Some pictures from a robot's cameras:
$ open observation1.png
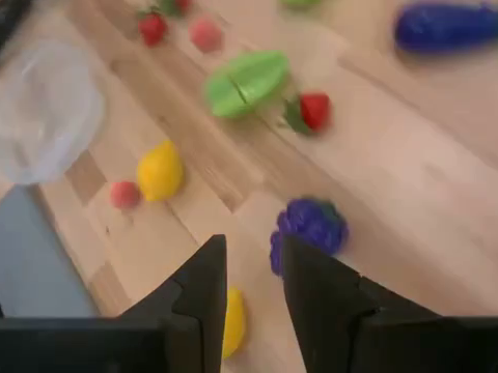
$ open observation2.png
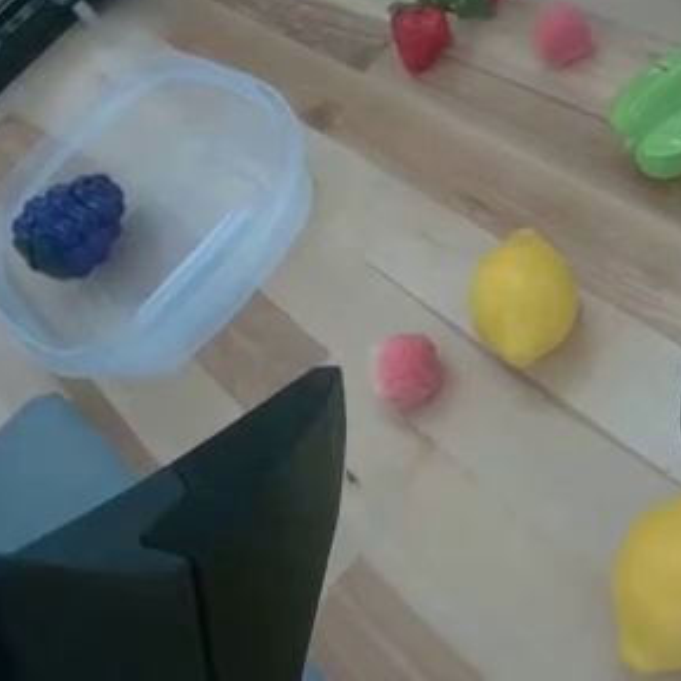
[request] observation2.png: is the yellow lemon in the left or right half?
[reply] right
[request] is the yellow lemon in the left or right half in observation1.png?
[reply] left
